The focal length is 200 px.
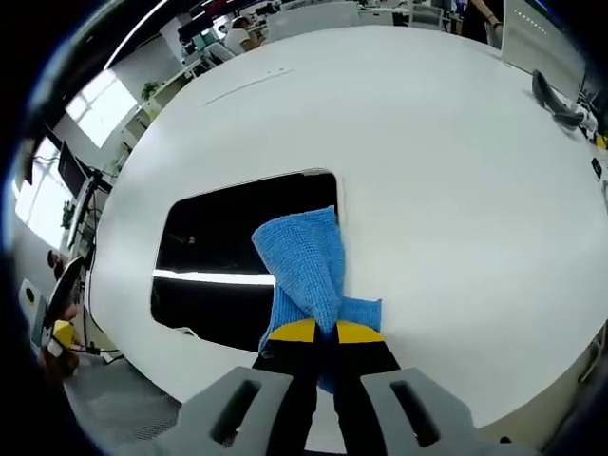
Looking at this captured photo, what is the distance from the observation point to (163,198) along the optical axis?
25.4cm

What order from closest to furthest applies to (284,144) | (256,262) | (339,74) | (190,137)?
(256,262) < (284,144) < (339,74) < (190,137)

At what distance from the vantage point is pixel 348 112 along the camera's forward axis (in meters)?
0.220

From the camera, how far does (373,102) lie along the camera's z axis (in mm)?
220

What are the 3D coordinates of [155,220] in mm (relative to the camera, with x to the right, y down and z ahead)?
(-246, -17, 238)

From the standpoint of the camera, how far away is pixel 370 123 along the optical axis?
0.202 m

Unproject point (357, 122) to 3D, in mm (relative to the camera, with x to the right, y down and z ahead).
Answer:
(51, -130, 208)

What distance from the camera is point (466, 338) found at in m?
0.101

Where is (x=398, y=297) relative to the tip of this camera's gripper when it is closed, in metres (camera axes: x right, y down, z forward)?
(0.048, -0.008, 0.001)

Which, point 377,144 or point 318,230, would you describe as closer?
point 318,230

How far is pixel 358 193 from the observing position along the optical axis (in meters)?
0.168

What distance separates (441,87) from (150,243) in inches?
20.32

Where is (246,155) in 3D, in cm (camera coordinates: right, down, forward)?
(-8.5, -9.6, 22.8)

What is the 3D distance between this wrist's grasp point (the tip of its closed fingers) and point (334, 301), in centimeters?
3.2

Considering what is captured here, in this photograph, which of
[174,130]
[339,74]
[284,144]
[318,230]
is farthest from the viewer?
[174,130]

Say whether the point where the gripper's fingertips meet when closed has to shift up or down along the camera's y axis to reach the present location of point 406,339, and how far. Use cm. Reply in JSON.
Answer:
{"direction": "down", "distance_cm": 2.0}

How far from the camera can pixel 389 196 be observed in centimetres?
16.1

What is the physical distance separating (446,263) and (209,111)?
50.2 cm

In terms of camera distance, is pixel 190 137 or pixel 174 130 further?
pixel 174 130

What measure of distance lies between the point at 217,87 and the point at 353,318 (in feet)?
2.144

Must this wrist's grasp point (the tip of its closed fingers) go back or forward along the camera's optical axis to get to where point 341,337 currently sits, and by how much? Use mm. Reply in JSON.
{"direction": "back", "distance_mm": 43}

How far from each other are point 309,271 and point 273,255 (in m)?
0.026

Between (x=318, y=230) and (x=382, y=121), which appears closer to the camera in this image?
(x=318, y=230)

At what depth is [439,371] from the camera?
9.7 cm

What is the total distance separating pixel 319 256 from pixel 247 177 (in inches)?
5.68

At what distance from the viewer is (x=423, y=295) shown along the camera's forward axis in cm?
12.4

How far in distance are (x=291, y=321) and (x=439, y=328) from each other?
10.5cm
